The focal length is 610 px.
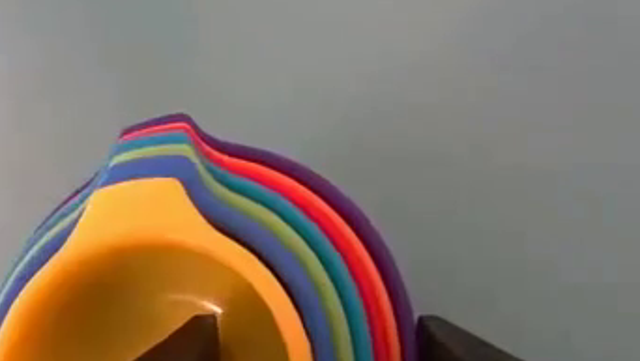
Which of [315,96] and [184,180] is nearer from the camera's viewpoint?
[184,180]

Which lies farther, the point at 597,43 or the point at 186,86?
the point at 186,86

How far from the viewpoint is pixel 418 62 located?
0.188 m

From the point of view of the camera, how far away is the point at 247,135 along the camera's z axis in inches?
7.47

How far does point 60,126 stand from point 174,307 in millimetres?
134

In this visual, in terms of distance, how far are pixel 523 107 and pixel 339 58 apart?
0.186 ft

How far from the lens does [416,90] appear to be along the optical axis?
184 mm

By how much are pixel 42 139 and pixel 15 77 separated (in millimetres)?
34

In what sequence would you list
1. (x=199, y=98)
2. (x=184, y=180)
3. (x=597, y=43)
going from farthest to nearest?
(x=199, y=98), (x=597, y=43), (x=184, y=180)

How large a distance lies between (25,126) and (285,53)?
0.323ft

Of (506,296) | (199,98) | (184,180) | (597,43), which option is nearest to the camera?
(184,180)

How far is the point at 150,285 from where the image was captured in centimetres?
9.9

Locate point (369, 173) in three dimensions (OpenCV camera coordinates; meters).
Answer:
(0.014, -0.002, 0.175)

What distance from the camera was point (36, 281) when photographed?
0.309 feet

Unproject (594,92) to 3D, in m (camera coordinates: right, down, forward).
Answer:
(0.073, -0.023, 0.172)

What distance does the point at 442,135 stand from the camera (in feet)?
0.575

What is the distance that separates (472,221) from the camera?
6.38 inches

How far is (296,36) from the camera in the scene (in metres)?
0.203

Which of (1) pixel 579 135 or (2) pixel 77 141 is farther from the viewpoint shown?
(2) pixel 77 141

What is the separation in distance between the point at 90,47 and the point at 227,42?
0.181 feet

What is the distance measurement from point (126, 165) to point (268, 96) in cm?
10.1

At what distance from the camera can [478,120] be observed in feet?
0.575

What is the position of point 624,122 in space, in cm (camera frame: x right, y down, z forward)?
(7.8, -1.5, 16.6)
